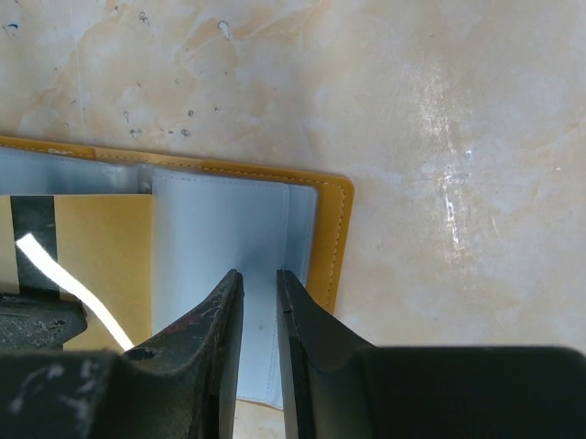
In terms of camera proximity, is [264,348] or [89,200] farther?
[264,348]

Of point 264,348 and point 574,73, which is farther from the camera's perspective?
point 264,348

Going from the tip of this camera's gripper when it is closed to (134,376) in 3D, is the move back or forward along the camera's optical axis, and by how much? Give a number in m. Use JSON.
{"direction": "back", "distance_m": 0.114}

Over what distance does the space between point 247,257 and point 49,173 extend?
84 mm

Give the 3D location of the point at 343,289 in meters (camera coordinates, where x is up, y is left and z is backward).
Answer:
(-0.028, -0.020, -0.160)

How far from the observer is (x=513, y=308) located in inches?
6.09

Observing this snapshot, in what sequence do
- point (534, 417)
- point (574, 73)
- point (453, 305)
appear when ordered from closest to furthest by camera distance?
point (534, 417), point (574, 73), point (453, 305)

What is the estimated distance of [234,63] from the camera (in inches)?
5.53

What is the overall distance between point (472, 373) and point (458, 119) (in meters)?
0.12

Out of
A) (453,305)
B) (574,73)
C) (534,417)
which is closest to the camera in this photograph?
(534,417)

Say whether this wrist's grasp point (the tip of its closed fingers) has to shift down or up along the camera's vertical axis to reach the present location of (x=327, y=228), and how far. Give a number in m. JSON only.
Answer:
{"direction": "up", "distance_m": 0.018}

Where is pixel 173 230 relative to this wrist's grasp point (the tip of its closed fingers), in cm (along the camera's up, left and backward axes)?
(1.7, 3.5, -0.4)

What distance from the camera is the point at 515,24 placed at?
129 mm

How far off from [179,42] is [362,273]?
0.11 m

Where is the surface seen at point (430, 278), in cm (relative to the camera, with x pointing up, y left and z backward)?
(-2.3, -5.3, -15.5)

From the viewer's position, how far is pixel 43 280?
13.8cm

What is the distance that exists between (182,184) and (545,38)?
0.430 ft

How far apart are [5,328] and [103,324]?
3.3cm

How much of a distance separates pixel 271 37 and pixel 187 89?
36 mm

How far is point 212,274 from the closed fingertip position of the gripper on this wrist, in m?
0.02

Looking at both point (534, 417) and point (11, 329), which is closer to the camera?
point (534, 417)

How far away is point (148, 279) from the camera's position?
0.16 metres

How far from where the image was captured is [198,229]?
15.2 cm

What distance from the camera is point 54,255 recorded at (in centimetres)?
13.7

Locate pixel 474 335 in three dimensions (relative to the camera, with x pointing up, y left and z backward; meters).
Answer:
(-0.046, -0.072, -0.159)

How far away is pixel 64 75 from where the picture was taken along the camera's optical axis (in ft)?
0.48

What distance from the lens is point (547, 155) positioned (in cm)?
13.8
